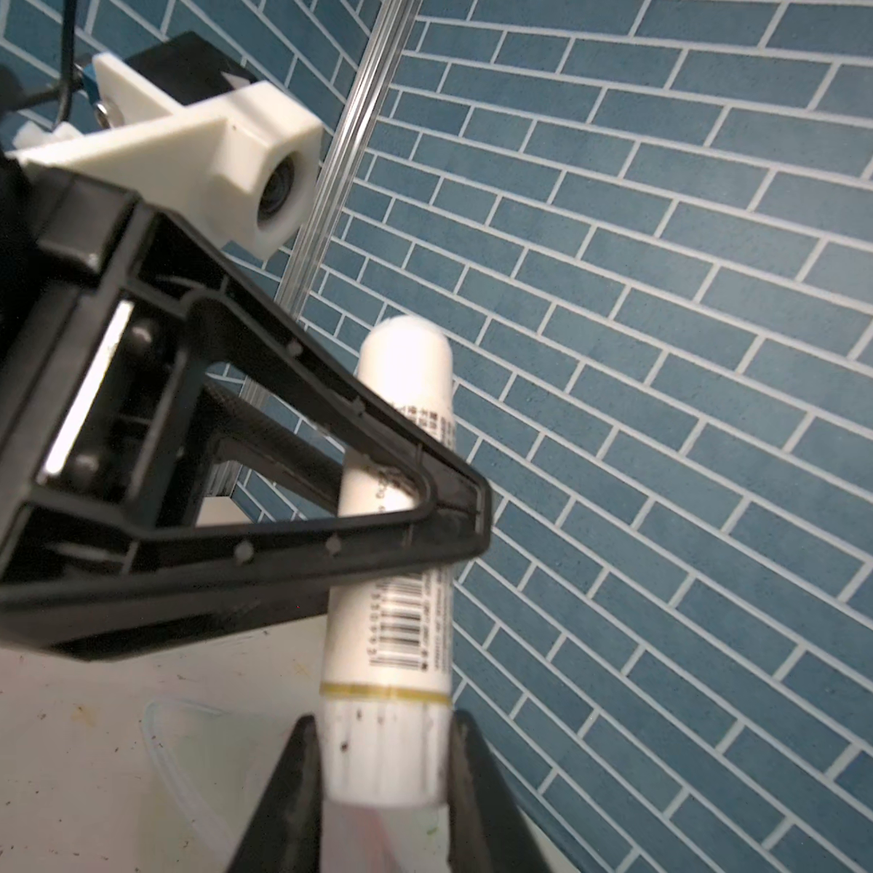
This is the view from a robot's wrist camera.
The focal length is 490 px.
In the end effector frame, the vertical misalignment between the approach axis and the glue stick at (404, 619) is 2.4 centimetres up.
